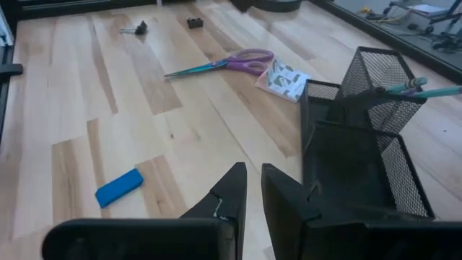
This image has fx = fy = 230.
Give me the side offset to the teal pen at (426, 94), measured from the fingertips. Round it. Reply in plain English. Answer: The TCP must translate sideways to align with the teal pen at (426, 94), by 0.18 meters right.
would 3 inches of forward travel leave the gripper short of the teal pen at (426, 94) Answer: yes
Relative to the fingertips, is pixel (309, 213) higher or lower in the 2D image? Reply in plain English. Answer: In the 2D image, pixel (309, 213) appears lower than the fingertips.
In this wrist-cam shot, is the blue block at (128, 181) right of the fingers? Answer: no
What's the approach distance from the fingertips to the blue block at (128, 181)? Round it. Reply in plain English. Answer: Along the gripper's pointing direction, the blue block at (128, 181) lies ahead of the fingertips by 0.13 meters.
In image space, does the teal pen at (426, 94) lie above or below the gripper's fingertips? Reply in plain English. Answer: In the 2D image, the teal pen at (426, 94) is above the gripper's fingertips.
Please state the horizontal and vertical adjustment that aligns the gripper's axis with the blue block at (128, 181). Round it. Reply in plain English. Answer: The sideways and vertical offset from the gripper's axis to the blue block at (128, 181) is 0.13 meters left and 0.09 meters down.
